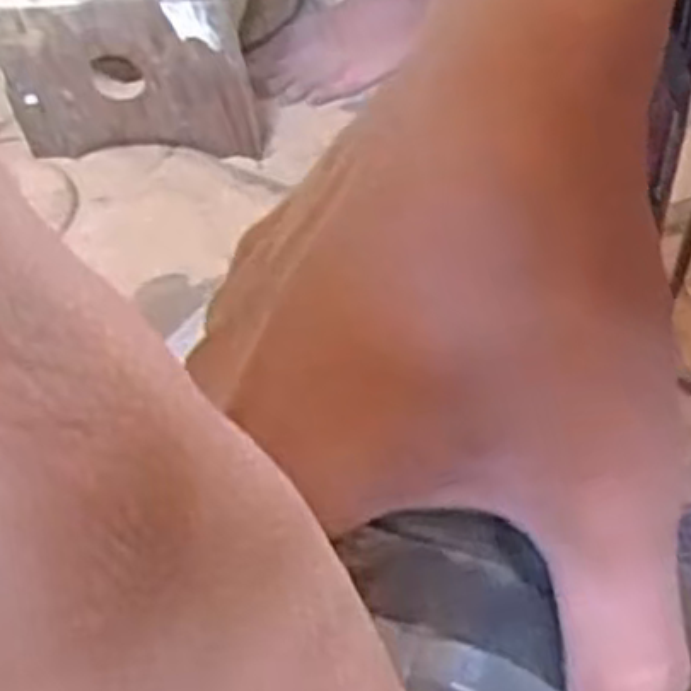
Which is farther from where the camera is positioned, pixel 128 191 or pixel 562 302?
pixel 128 191

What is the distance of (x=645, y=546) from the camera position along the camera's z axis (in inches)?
8.19

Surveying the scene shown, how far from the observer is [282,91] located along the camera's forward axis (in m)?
1.145

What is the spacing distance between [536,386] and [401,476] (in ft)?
0.098

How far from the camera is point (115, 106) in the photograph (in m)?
1.047

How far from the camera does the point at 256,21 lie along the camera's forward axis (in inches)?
49.83

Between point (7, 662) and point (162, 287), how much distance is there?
0.952m

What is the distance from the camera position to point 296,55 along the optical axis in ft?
3.735

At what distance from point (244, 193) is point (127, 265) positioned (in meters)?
0.124

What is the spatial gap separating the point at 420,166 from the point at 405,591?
0.076 meters

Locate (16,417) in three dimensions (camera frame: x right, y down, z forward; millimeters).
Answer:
(-22, 5, 80)

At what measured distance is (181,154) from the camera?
3.557 feet

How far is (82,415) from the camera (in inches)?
3.25

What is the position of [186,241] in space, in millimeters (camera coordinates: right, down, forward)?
(-137, -91, 1028)

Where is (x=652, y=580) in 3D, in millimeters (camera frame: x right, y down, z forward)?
(53, 41, 209)

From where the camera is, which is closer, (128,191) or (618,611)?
(618,611)

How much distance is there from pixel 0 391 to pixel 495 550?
14.9 centimetres

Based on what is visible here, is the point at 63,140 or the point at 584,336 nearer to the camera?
the point at 584,336

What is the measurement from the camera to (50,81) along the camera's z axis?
40.71 inches

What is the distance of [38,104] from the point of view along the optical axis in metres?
1.063
